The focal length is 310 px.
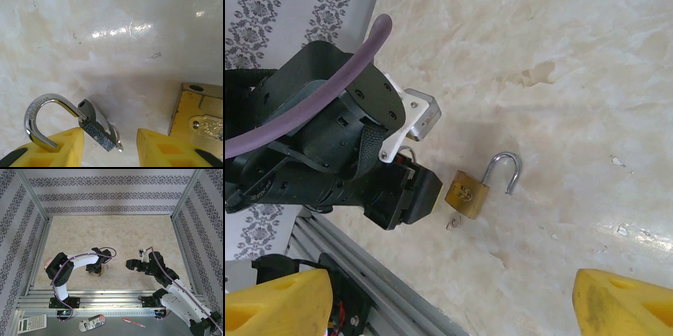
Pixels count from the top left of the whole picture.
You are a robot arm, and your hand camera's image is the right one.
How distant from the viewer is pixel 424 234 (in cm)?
39.4

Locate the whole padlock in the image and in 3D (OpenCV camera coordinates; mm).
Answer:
[467,197], at (20, 31, 332)

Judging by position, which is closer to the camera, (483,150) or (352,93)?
(352,93)

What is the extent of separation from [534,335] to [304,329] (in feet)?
0.77

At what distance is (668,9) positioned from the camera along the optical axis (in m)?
0.24

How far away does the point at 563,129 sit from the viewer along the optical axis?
0.29 metres

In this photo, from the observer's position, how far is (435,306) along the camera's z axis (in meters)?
0.35

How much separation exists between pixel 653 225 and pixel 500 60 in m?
0.24

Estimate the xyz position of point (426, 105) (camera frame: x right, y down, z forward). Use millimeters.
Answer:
(-21, -58, 286)

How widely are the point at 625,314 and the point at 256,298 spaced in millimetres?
85

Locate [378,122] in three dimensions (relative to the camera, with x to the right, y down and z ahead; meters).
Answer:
(-0.041, -0.027, 0.181)

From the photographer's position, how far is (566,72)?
300mm

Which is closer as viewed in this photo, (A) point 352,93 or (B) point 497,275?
(A) point 352,93

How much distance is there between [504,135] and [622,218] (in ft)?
0.48

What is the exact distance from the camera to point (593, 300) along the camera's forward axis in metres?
0.08

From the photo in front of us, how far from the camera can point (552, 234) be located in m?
0.27

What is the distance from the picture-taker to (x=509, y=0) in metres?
0.39

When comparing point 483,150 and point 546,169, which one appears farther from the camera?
point 483,150
